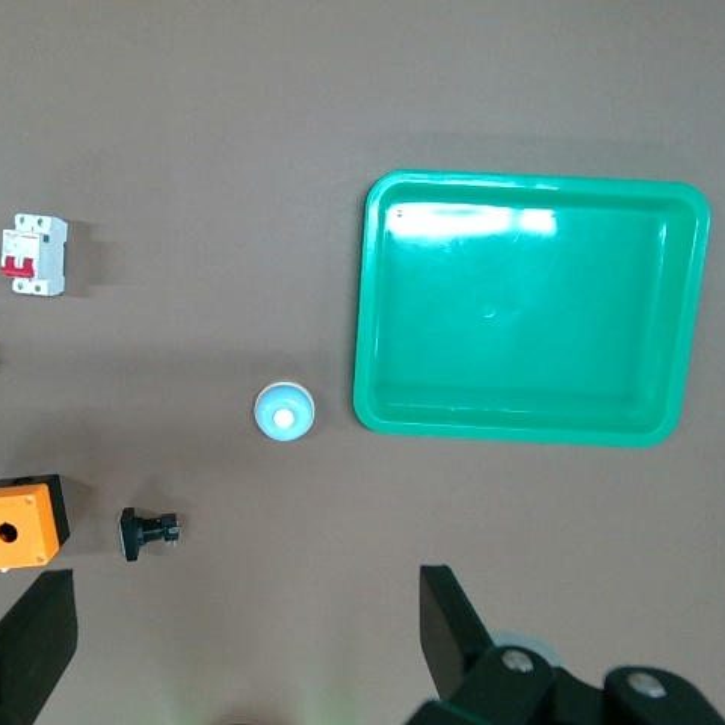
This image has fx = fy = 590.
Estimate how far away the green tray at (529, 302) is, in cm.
58.1
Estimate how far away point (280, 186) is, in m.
0.600
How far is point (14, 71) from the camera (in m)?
0.593
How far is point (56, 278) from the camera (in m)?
0.598
